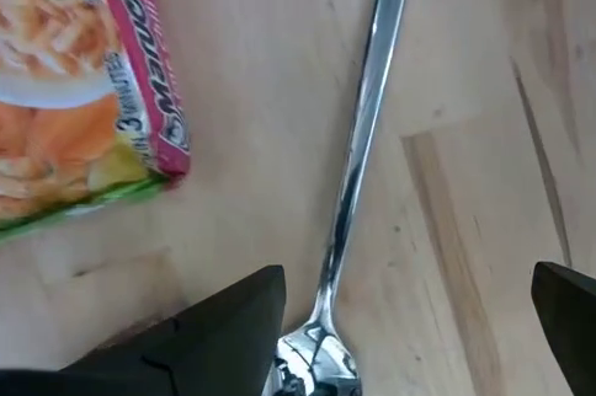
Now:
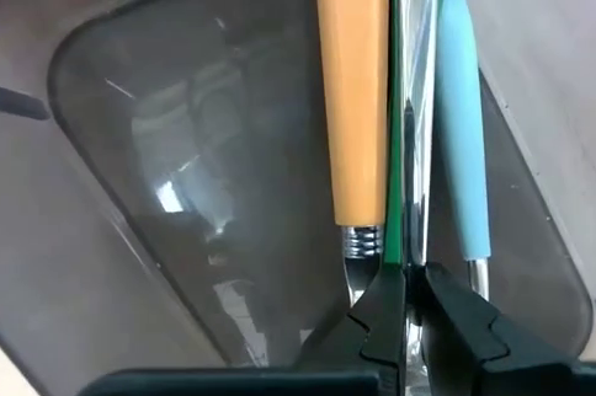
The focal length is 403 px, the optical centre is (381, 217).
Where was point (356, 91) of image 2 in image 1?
out of view
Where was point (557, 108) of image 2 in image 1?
out of view
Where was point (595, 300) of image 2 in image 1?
out of view
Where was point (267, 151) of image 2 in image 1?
out of view
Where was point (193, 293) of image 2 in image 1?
out of view
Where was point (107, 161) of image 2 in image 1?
out of view
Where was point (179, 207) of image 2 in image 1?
out of view
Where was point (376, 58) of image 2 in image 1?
out of view
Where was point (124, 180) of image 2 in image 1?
out of view
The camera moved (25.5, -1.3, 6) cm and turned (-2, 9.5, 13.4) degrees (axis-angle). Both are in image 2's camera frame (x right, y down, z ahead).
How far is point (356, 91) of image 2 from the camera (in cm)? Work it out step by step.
In image 1: out of view, so can't triangulate
Depth: about 10.1 cm
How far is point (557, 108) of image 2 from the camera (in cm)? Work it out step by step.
In image 1: out of view, so can't triangulate
Depth: about 14.3 cm
